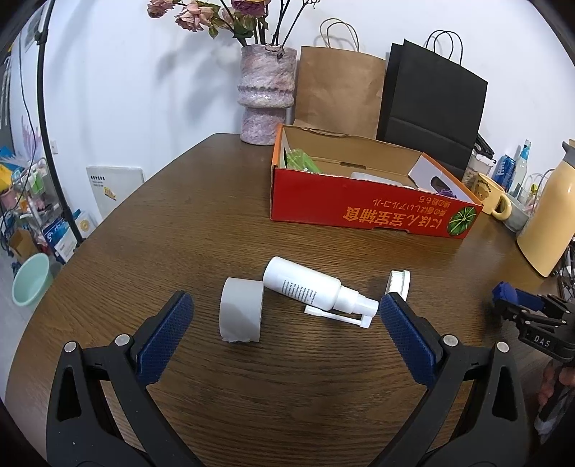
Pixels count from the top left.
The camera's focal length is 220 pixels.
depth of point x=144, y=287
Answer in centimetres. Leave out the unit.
17
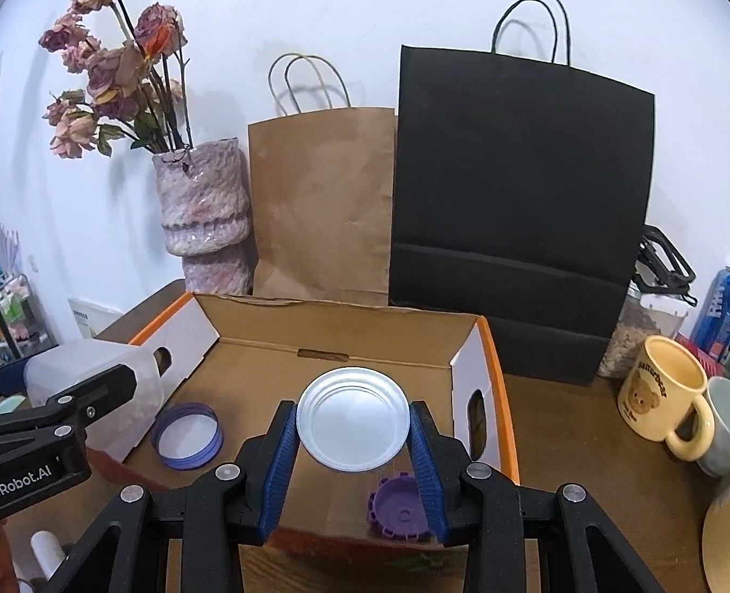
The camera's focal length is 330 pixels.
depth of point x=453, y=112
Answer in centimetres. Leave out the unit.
25
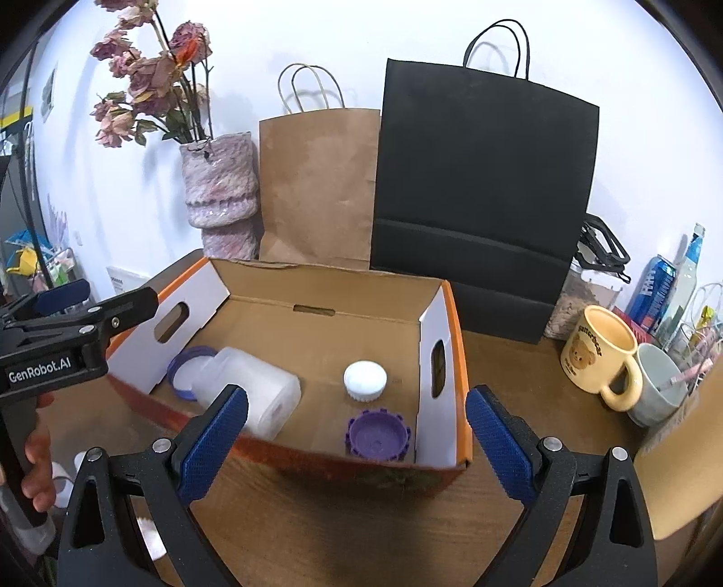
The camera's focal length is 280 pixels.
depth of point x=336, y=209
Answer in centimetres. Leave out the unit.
36
